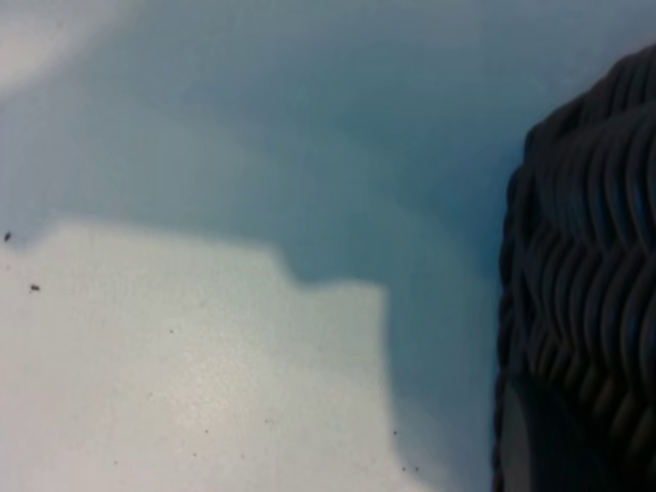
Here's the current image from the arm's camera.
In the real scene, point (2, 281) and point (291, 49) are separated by 0.119 m, point to point.
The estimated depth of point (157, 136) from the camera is 0.173 m.
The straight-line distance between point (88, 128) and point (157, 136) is 0.021 m.
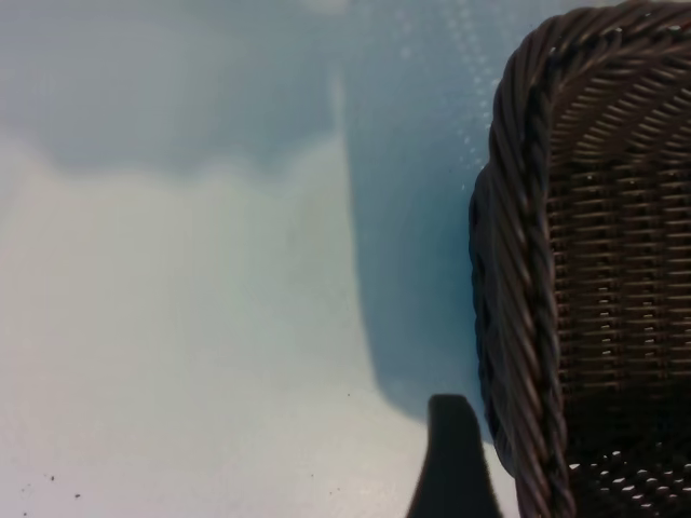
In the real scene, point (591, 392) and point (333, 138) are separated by 0.221 m, point to point.
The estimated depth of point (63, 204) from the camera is 0.294 m.
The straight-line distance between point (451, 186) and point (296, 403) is 0.160 m.
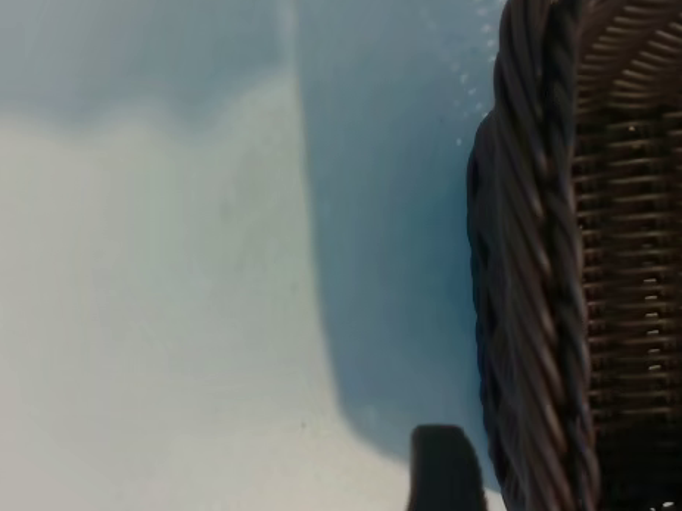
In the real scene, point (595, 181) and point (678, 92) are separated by 0.052 m, point to point.
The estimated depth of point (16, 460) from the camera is 0.301 m.
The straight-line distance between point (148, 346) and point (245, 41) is 0.134 m.
